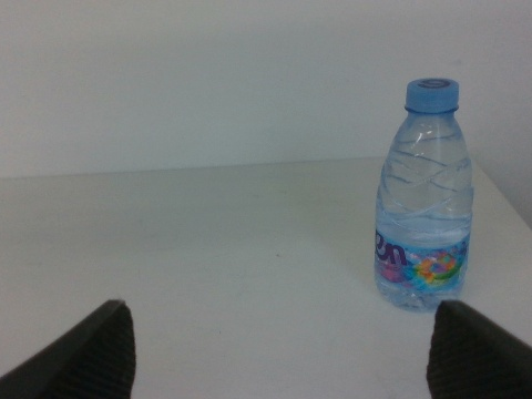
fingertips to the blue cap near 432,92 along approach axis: 21.7 centimetres.
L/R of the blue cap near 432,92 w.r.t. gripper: Right.
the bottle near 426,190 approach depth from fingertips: 21.7 centimetres.
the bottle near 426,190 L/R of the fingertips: Right.
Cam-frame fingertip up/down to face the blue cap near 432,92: Up.
